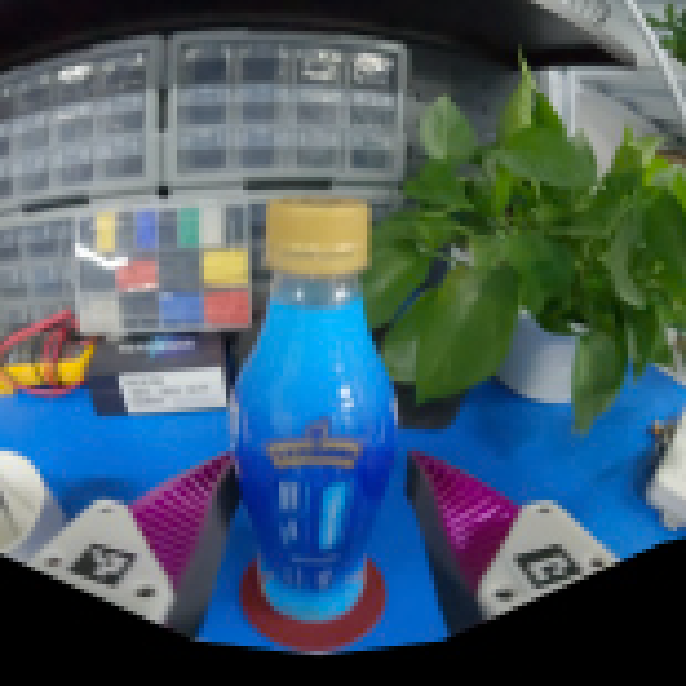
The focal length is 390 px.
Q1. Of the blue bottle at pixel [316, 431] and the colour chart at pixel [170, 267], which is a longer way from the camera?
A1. colour chart

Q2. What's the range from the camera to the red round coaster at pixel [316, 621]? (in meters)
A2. 0.179

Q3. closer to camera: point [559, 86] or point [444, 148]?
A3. point [444, 148]

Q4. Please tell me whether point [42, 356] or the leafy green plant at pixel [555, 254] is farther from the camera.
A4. point [42, 356]

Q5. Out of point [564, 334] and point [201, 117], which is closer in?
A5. point [564, 334]

